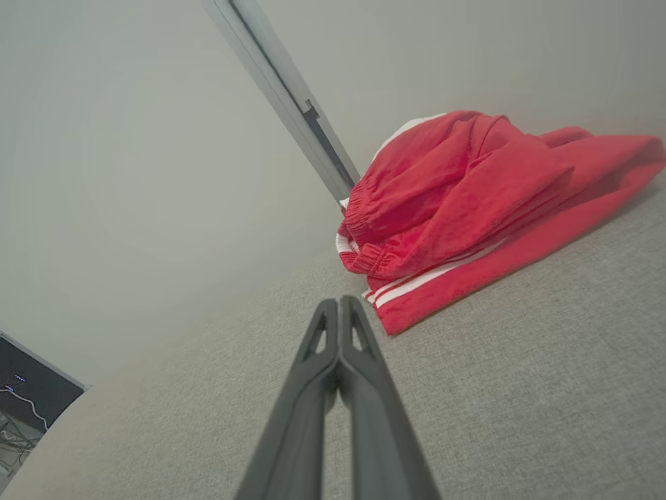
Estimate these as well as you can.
What's the camera depth reading for pixel column 590, row 96, in millimeters? Format: JSON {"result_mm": 584}
Please determine how far apart pixel column 320, row 80 and pixel column 315, row 187 are. Give it in millimeters. Format: JSON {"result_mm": 181}
What distance separates pixel column 517, row 331 from the camera, in millimeters? Format: JSON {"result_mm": 188}
what's the real distance pixel column 216, row 351 to pixel column 230, row 44
Give it in millimeters. Format: JSON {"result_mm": 490}
Assess if pixel column 230, row 44 is at a larger distance from the camera than pixel column 216, row 351. Format: JSON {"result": true}
Seen from the camera, which is farther off, pixel column 315, row 187 or pixel column 465, row 321? Format: JSON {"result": "pixel column 315, row 187"}
How far from the camera would you say pixel column 320, row 80 is, in millimeters? Format: JSON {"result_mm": 600}
